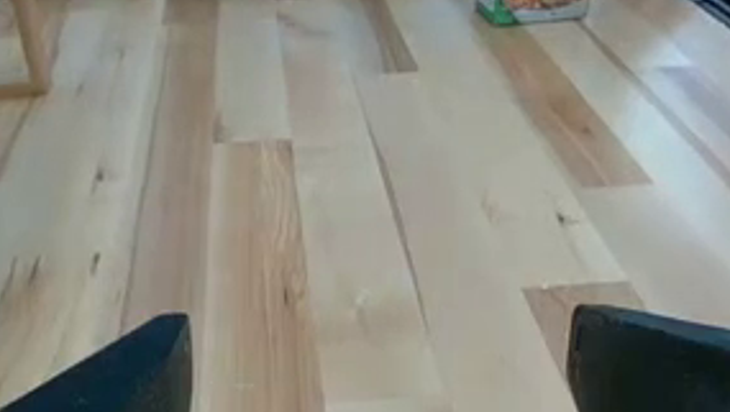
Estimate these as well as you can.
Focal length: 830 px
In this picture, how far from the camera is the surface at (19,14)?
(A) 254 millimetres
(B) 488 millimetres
B
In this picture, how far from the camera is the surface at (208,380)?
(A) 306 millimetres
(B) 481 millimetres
A
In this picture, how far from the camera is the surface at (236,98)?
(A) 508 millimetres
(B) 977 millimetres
A
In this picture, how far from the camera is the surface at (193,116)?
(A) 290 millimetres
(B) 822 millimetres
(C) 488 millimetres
C
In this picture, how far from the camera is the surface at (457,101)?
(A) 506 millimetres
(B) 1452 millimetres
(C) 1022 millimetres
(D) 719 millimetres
A
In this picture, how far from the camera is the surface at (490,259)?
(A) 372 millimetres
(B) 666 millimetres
A
